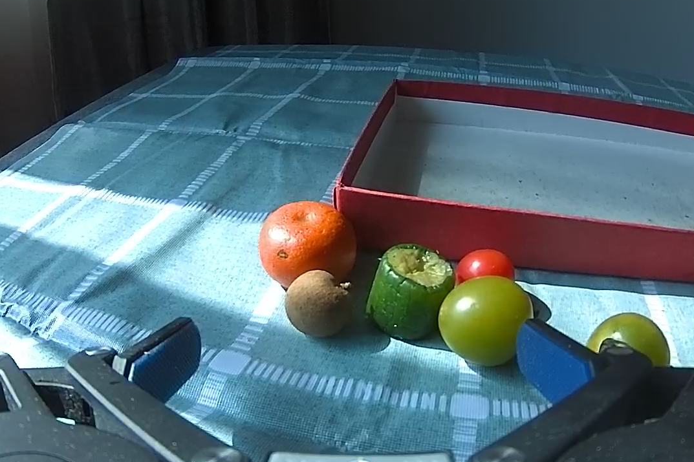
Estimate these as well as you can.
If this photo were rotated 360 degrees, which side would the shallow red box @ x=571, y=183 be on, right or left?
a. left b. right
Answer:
b
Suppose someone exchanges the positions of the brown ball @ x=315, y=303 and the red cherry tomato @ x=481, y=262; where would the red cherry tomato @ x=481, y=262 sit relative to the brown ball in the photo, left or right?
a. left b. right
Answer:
a
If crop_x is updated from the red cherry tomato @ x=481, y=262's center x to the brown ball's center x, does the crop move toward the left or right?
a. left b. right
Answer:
a
